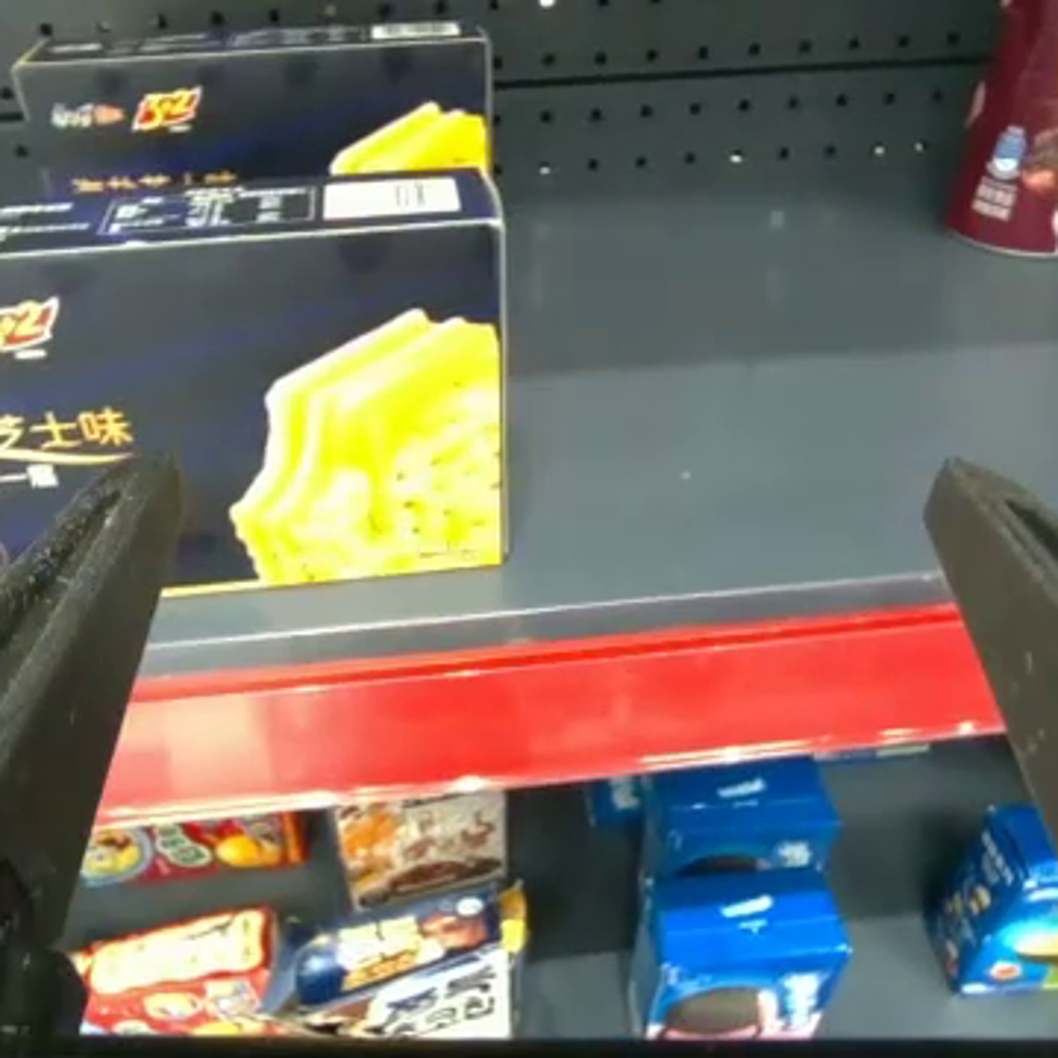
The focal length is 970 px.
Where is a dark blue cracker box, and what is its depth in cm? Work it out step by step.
Position in the image: (333, 101)
Edges: (27, 119), (487, 97)
Apparent size = √((487 - 27)² + (119 - 97)²) = 461 px
True size ≈ 16.1 cm
Distance = focal length · true size / apparent size = 970 · 16.1 / 461 = 33.9 cm
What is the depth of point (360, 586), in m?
0.27
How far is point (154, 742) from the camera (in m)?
0.26
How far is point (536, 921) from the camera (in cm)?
62.5
